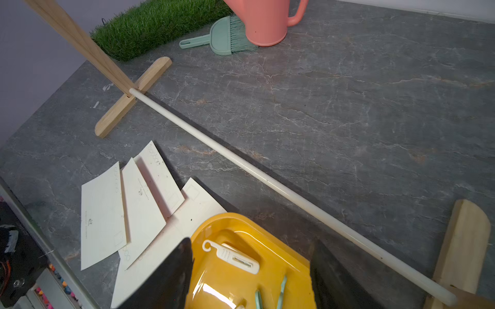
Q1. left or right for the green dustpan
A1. Pretty sure it's left.

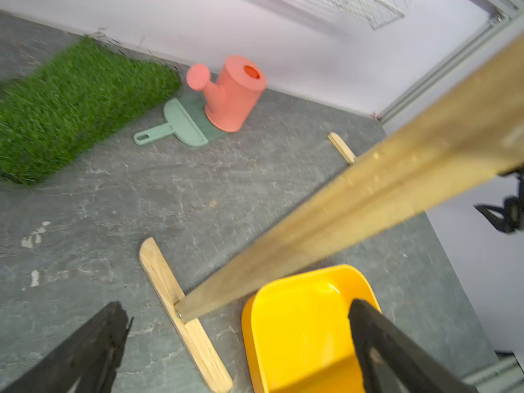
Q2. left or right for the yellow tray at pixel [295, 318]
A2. Pretty sure it's right.

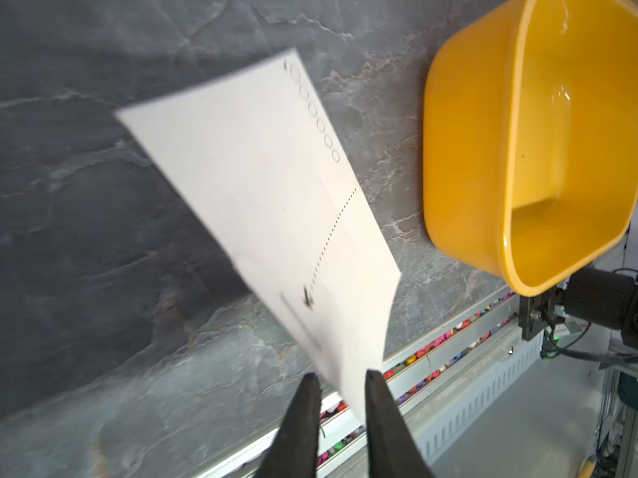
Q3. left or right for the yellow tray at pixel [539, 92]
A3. Pretty sure it's right.

